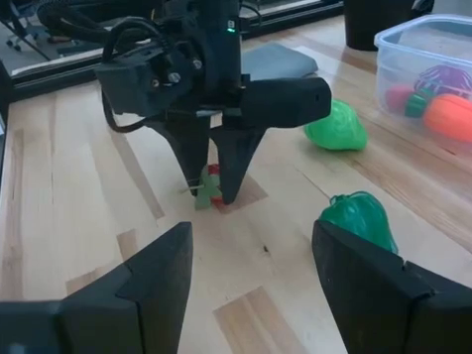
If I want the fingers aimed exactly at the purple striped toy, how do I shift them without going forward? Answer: Right 18.8 centimeters; up 3.9 centimeters
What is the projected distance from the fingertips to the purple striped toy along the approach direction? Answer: Approximately 21.0 centimeters
